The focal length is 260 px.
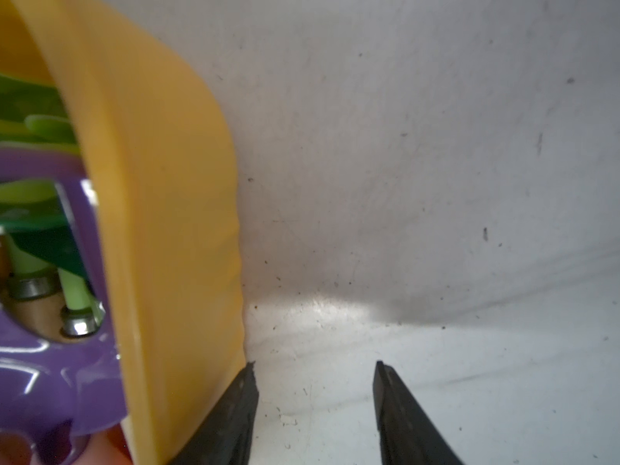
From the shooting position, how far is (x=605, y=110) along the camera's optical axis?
7.6 centimetres

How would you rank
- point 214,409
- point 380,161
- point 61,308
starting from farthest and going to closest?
point 61,308, point 380,161, point 214,409

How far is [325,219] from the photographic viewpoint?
10.1cm

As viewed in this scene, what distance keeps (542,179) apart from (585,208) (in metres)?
0.018

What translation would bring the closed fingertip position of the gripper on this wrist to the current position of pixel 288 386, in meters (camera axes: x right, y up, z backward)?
(-0.014, -0.021, -0.035)

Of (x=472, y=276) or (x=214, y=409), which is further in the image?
(x=472, y=276)

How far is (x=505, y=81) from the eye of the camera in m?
0.078

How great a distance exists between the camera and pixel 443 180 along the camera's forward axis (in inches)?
3.53

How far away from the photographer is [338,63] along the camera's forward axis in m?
0.085

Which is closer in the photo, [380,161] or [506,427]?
[380,161]

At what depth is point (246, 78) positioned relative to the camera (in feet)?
0.297

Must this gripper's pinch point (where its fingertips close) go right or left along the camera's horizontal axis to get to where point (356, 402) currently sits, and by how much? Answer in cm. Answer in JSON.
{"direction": "right", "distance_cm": 1.9}

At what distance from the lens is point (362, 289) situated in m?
0.107

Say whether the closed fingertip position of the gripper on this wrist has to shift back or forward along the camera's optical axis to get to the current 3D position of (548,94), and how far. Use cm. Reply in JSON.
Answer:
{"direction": "back", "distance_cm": 1.8}

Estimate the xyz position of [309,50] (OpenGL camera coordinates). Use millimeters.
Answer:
(0, 55, -85)

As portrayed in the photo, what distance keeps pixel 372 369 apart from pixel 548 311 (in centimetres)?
7.3

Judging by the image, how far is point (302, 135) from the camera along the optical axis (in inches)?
3.67

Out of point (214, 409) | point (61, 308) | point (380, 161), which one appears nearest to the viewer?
point (214, 409)

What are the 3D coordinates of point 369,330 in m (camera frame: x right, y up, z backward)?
(0.026, -0.040, -0.113)

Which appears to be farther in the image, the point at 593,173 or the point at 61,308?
the point at 61,308

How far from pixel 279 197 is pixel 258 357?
0.247ft

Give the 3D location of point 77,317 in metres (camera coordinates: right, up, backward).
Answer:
(-0.095, -0.033, -0.110)

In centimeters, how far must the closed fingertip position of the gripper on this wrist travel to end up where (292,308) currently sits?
3.1

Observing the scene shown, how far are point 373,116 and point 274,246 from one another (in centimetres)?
5.9

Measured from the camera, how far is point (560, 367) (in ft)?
0.335

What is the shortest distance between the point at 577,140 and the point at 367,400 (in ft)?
0.412

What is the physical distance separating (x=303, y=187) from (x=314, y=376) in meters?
0.085
